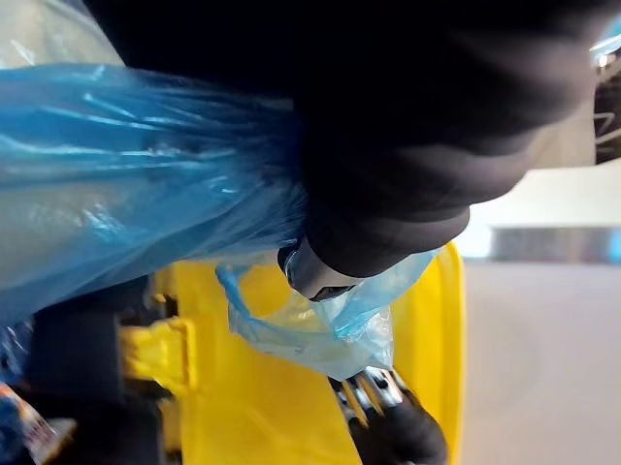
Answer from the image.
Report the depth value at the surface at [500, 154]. 0.078 m
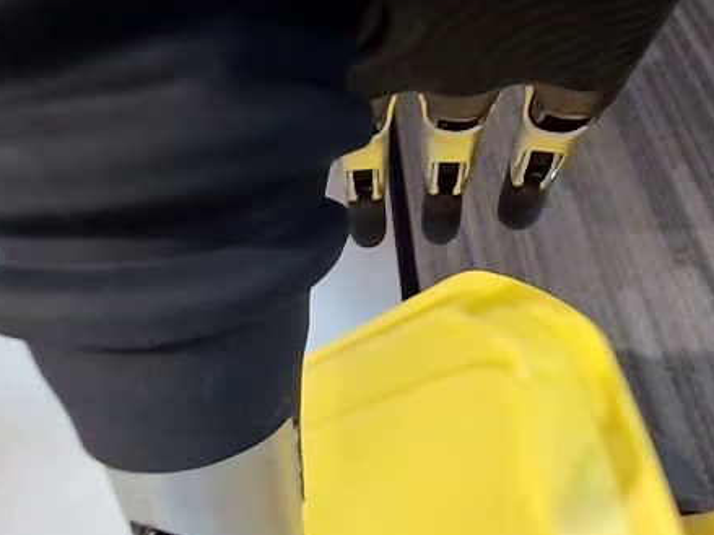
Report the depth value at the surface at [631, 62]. 0.088 m
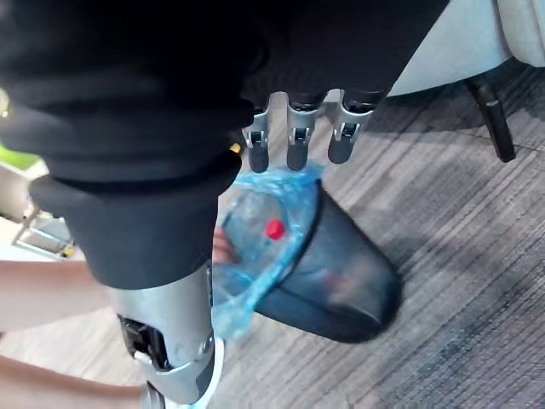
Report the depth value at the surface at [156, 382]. 0.102 m
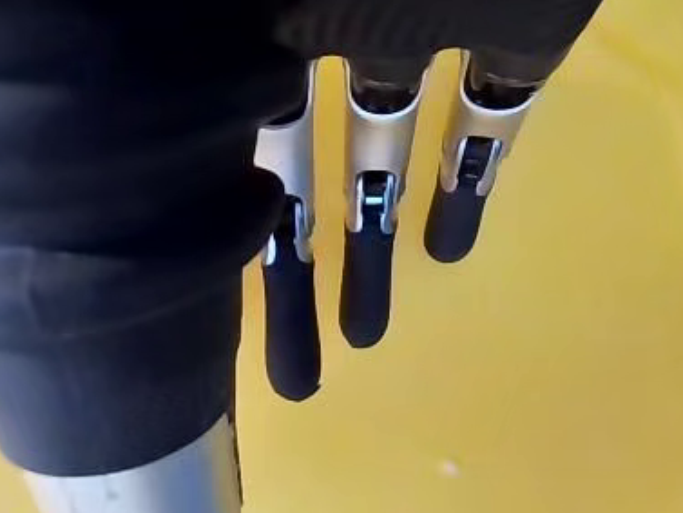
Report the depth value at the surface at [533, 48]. 0.083 m
